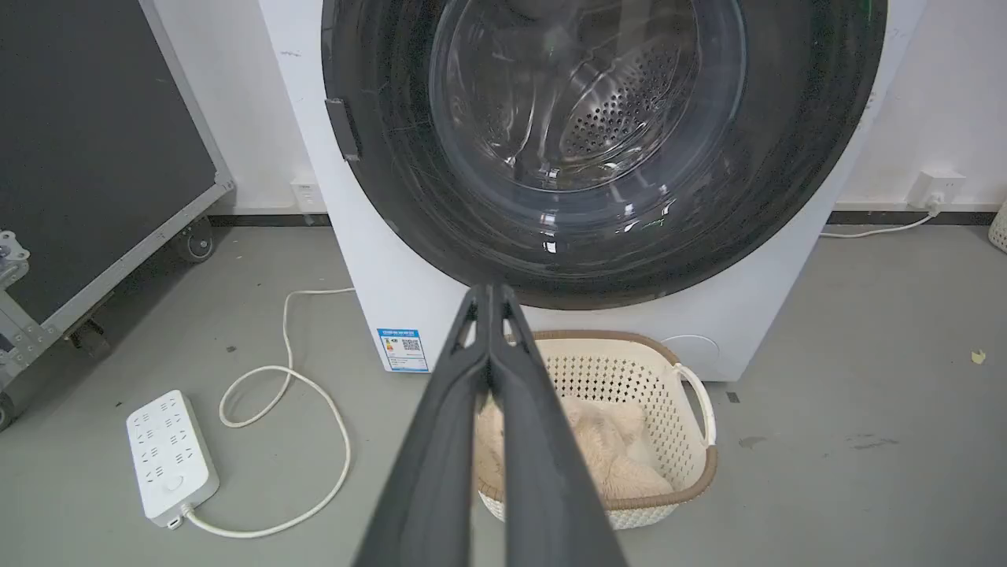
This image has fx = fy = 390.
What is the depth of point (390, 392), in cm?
69.4
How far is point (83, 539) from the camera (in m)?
0.526
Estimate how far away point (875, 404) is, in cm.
61.7
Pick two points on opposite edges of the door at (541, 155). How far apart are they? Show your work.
True size ≈ 48.1 cm
Endpoints: (343, 155), (842, 155)
Size in the image = 842 − 343 = 499 px
